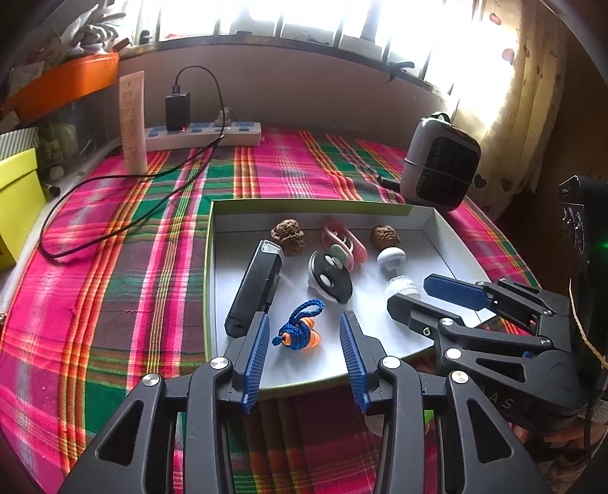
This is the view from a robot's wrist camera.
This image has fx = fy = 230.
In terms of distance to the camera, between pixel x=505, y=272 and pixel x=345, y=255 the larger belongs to pixel x=505, y=272.
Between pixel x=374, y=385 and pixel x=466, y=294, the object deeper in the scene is pixel x=466, y=294.
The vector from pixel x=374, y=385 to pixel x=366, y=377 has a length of 0.2 inches.
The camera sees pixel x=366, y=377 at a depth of 2.8 inches.
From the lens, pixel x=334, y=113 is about 19.4 inches away.
